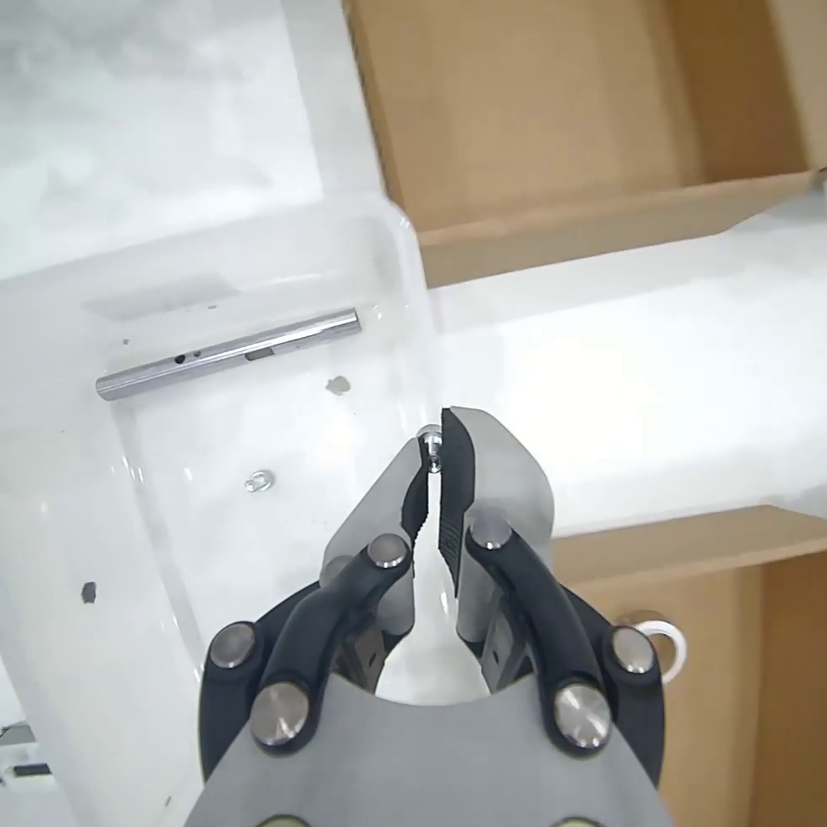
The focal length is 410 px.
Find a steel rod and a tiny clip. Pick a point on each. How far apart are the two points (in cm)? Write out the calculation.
Steel rod: pixel (225, 355), depth ≈ 23.1 cm
Tiny clip: pixel (257, 481), depth ≈ 24.7 cm
Offset across the image ≈ 7.6 cm
Depth offset = 24.7 - 23.1 = 1.6 cm
Total distance = sqrt(offset across the image^2 + depth offset^2) = sqrt(7.6^2 + 1.6^2) = 7.8 cm
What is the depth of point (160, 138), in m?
0.228
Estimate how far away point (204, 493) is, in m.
0.244
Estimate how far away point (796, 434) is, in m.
0.282
